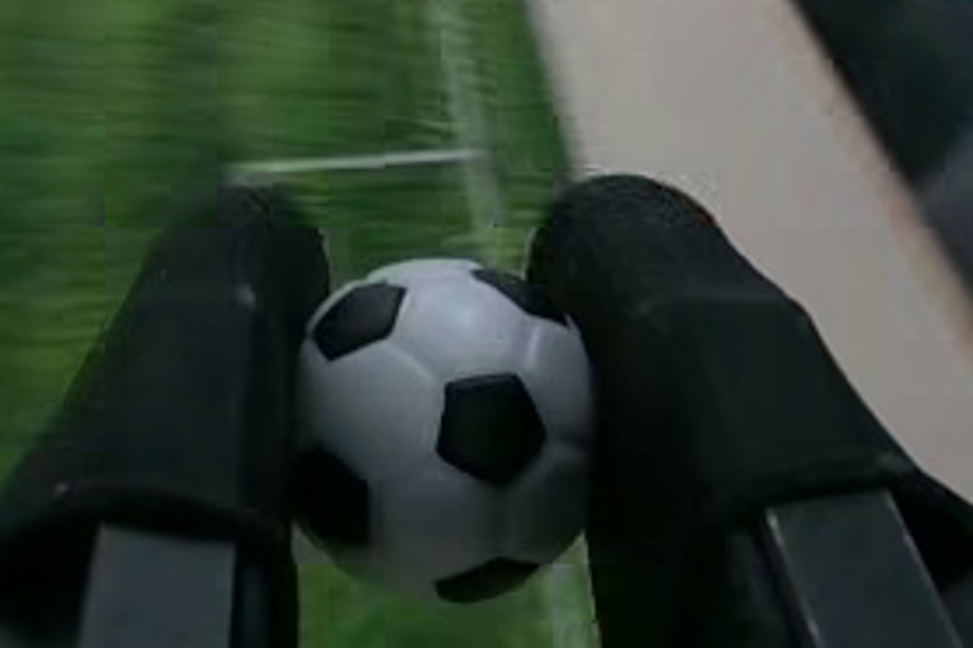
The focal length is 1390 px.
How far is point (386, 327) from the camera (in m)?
0.085
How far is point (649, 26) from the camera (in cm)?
20.3
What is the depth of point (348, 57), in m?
0.202
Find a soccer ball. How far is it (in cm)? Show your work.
Position in the image: (432, 418)
Edges: (446, 260), (446, 597)
Apparent size = 597 - 260 = 337 px
Physical size ≈ 2.1 cm
Distance from the camera = focal length · physical size / apparent size = 1390 · 2.1 / 337 = 8.7 cm
